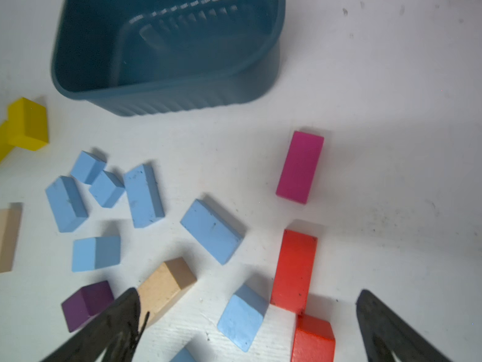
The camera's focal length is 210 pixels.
how far is the hand from the dark purple cube near column 92, row 298 at the finger tips
I need it in mm. Number only.
201
How far must the fingertips go to be at the magenta bar near column 301, row 160? I need it in mm. Number only.
128
